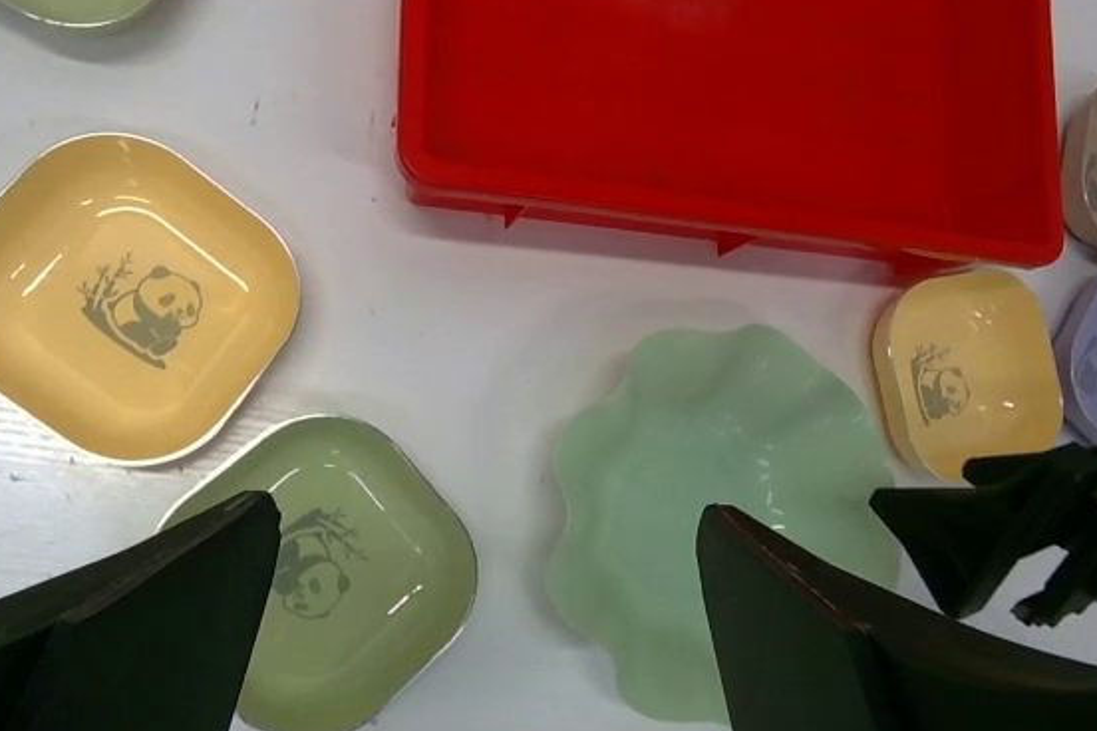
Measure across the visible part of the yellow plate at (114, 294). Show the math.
Actual size ≈ 14.4 cm
Edge pixels: (28, 412), (206, 175)
Apparent size = √((206 - 28)² + (412 - 175)²) = 296 px
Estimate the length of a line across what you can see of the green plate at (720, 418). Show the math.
Actual size ≈ 21.7 cm
Edge pixels: (570, 624), (851, 393)
Apparent size = √((851 - 570)² + (624 - 393)²) = 364 px
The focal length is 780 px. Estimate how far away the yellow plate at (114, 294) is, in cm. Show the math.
Depth = focal length × actual size / apparent size = 780 × 14.4 / 296 = 37.9 cm
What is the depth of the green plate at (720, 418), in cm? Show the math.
Depth = focal length × actual size / apparent size = 780 × 21.7 / 364 = 46.5 cm
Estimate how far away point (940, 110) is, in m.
0.575
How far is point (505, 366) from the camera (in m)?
0.460
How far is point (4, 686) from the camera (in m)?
0.072
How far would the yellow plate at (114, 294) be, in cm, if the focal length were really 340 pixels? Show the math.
Depth = focal length × actual size / apparent size = 340 × 14.4 / 296 = 16.5 cm
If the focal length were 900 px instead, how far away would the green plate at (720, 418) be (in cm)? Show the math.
Depth = focal length × actual size / apparent size = 900 × 21.7 / 364 = 53.7 cm
